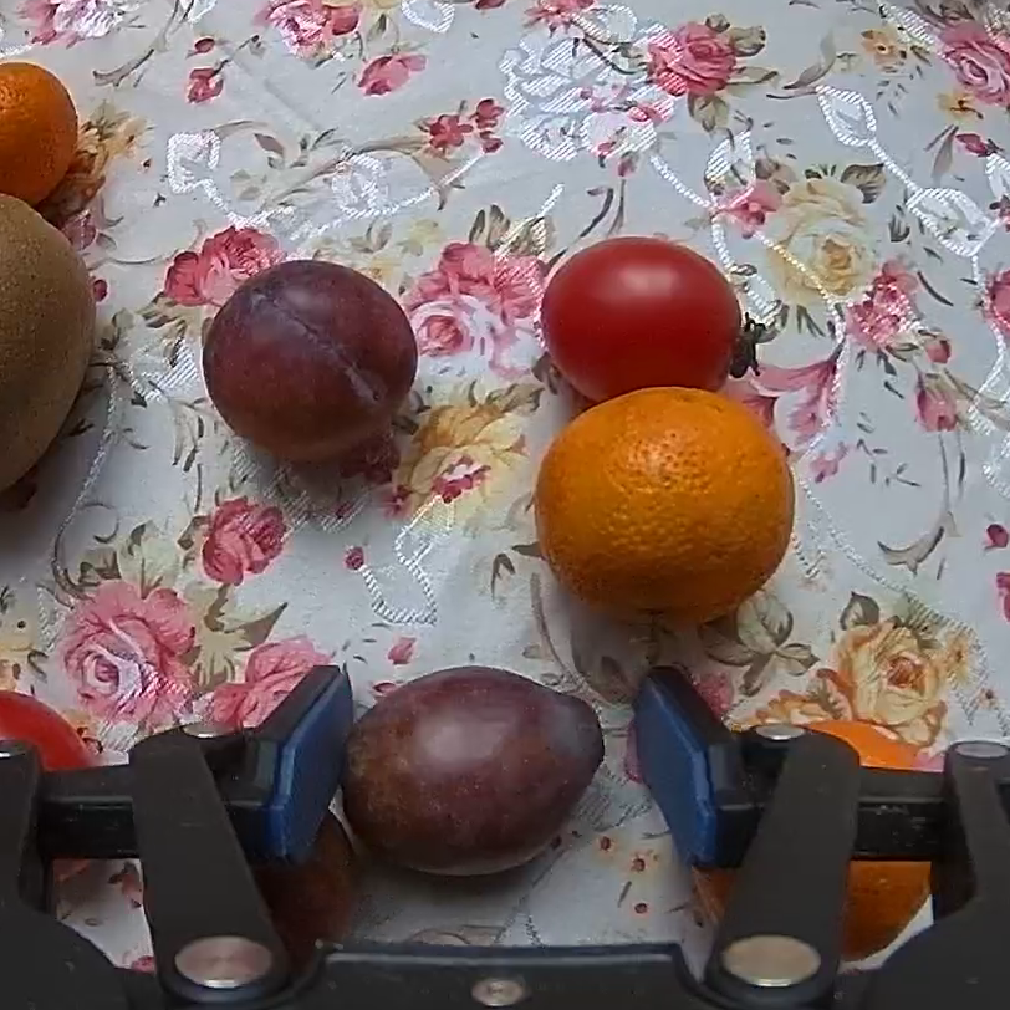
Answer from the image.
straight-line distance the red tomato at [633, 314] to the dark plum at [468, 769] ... 7.6 cm.
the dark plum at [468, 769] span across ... 3.4 cm.
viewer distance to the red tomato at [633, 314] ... 14.9 cm.
